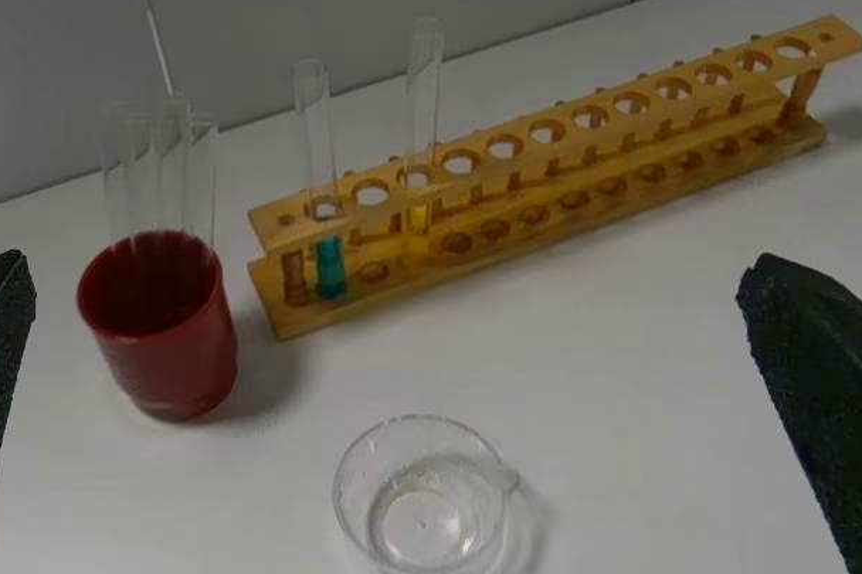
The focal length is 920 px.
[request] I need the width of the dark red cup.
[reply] Around 73 mm across.
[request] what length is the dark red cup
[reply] I'd guess 109 mm.
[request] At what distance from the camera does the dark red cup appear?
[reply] 547 mm or so.
